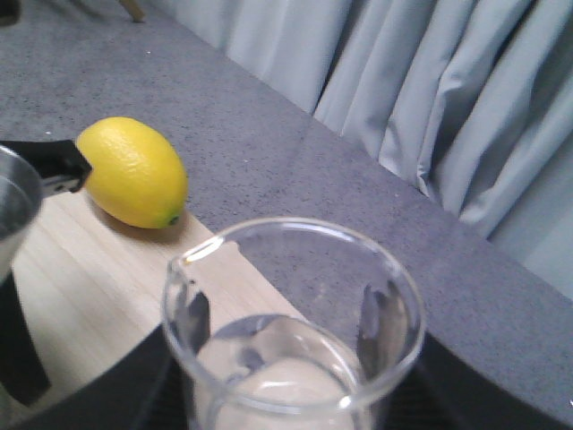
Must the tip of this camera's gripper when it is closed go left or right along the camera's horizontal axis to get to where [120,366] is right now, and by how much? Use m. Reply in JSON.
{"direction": "left", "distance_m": 0.031}

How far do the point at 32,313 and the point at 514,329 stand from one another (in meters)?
0.399

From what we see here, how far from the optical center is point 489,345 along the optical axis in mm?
387

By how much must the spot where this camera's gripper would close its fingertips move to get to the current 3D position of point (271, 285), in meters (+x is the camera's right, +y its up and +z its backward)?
(-0.006, 0.010, -0.005)

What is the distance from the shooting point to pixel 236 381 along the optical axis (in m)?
0.109

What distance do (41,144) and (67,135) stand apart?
9.06 inches

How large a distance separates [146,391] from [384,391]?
39 mm

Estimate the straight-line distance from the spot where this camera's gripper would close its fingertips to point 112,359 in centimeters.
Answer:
15.9

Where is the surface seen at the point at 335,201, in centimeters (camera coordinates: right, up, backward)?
(5.0, 0.5, -48.3)

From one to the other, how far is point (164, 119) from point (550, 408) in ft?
1.480

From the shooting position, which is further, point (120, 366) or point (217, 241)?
point (217, 241)

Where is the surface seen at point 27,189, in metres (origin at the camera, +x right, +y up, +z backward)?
(-0.082, 0.005, -0.138)

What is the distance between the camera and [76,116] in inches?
16.84

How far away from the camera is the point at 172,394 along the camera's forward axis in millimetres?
82

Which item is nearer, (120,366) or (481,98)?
(120,366)

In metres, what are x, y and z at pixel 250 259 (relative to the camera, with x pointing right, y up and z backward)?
(-0.010, -0.013, -0.110)

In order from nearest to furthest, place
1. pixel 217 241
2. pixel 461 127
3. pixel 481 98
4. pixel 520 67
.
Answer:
pixel 217 241 → pixel 520 67 → pixel 481 98 → pixel 461 127

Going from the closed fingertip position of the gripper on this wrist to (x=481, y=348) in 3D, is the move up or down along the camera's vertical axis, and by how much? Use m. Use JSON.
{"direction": "down", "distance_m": 0.091}

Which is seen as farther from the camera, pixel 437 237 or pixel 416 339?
pixel 437 237

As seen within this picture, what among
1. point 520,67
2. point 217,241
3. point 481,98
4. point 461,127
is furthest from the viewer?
point 461,127

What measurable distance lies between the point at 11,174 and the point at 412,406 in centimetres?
13.1

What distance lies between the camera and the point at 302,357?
0.376ft

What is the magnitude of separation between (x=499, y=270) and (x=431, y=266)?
0.099 m

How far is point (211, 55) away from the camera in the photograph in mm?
692

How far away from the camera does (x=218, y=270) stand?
105mm

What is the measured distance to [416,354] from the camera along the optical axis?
82 mm

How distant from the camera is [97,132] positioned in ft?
0.934
